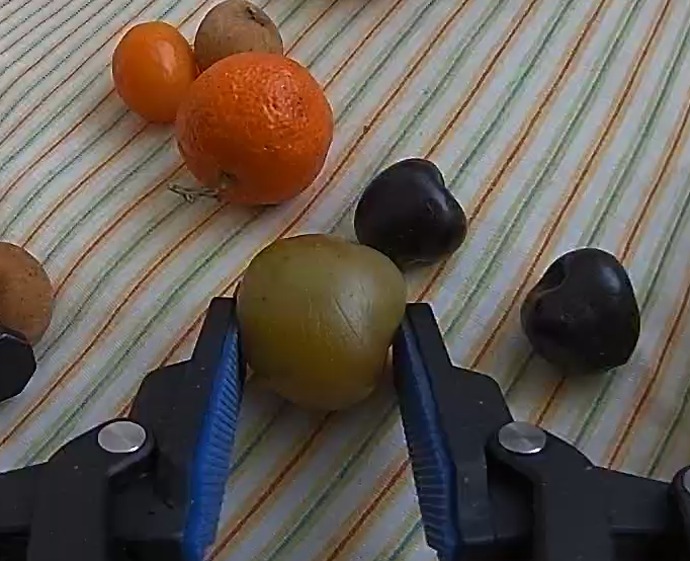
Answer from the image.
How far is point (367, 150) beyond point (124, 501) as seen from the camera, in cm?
about 8.1 centimeters
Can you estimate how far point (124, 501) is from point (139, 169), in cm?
about 10.9 centimeters
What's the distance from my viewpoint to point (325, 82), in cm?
about 16.7 centimeters
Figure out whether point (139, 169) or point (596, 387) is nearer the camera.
point (596, 387)
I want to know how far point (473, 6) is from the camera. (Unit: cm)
about 17.1 centimeters
